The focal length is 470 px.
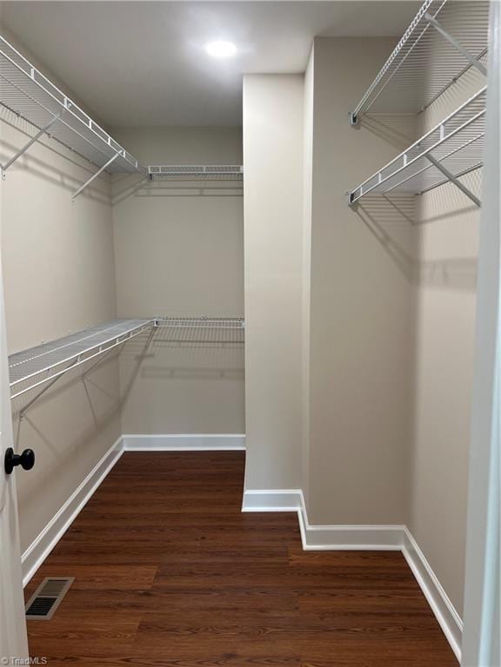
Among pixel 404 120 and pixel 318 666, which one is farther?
pixel 404 120

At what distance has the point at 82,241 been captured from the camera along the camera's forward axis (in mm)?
2850

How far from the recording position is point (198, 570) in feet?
7.25

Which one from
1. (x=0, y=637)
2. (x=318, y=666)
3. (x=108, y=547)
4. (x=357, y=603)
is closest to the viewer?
(x=0, y=637)

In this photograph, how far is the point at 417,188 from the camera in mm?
2039

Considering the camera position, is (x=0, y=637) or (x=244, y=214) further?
(x=244, y=214)

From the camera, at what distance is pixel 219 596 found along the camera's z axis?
203cm

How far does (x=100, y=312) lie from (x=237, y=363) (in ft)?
3.52

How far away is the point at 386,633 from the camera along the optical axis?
1.81m

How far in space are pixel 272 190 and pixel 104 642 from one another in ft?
7.18

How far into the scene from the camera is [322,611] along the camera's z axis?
1930 mm

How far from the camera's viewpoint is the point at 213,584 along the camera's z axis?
2104mm

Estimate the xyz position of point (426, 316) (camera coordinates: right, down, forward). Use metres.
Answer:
(0.75, -0.07, 2.01)

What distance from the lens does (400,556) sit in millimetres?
2287

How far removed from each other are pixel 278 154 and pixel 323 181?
0.46 meters

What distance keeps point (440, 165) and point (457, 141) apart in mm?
126

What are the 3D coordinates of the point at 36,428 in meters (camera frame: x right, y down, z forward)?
(-1.02, 0.45, 2.23)

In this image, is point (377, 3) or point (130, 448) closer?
point (377, 3)

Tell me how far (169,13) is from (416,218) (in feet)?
4.37

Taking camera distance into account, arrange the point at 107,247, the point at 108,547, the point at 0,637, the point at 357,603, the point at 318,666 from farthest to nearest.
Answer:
the point at 107,247 → the point at 108,547 → the point at 357,603 → the point at 318,666 → the point at 0,637

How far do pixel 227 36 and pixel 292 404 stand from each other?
72.7 inches

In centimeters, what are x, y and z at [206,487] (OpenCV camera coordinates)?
(-28, 100, 305)

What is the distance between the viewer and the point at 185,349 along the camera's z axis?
360cm
